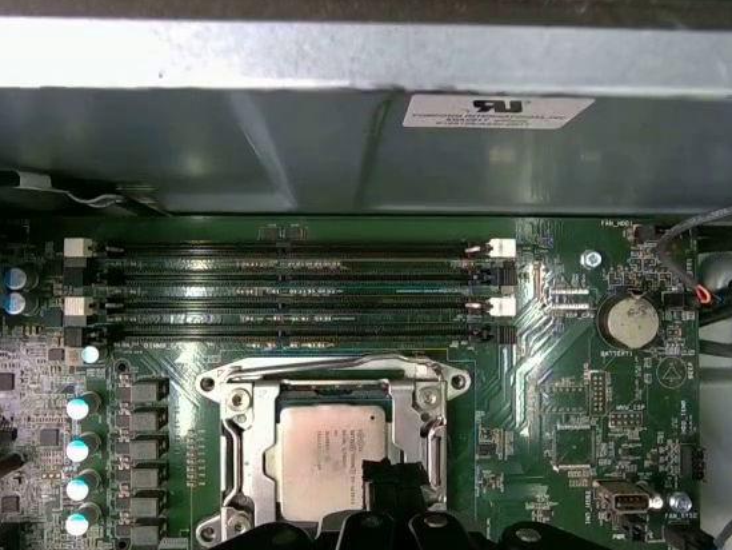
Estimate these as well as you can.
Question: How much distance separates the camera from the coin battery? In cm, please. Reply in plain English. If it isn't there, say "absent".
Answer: Looks like 19.9 centimetres.

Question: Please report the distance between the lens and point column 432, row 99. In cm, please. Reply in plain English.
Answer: It's 8.6 centimetres away.

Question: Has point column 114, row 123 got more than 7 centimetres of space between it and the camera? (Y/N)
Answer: Y

